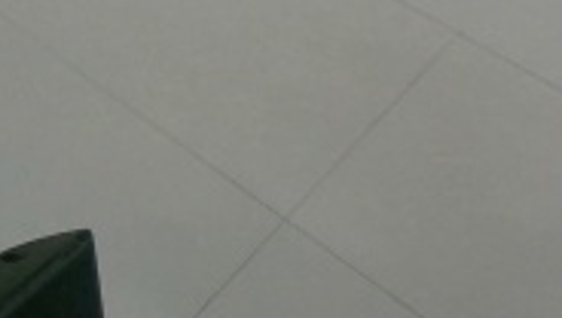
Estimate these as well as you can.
- which farther the spot at pixel <90, 19> vs the spot at pixel <233, 273>: the spot at pixel <90, 19>
- the spot at pixel <502, 1> vs the spot at pixel <484, 243> nearer: the spot at pixel <484, 243>
- the spot at pixel <227, 184> camera depth: 213 millimetres
- measured distance the spot at pixel <90, 19> to the spot at pixel <468, 236>: 158 millimetres
- range the spot at pixel <502, 1> to the spot at pixel <233, 273>: 138 millimetres
- the spot at pixel <471, 252> range from camera: 190 millimetres
- the spot at pixel <468, 236> observed depth: 192 millimetres
